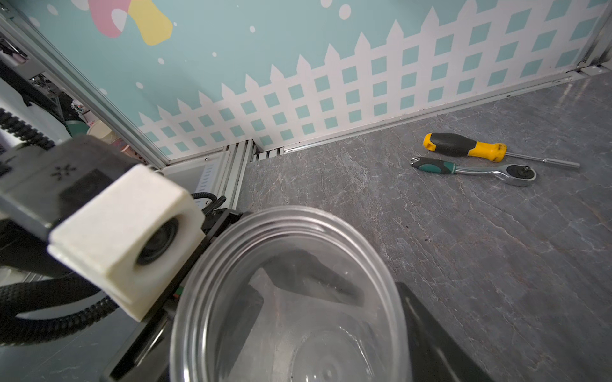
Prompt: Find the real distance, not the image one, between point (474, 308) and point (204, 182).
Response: 544 mm.

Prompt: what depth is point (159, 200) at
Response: 67 mm.

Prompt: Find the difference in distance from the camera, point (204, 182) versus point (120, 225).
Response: 473 mm.

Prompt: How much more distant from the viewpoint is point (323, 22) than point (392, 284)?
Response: 313 mm.

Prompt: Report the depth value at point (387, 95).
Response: 489 mm.

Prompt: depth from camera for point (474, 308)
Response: 240 mm.

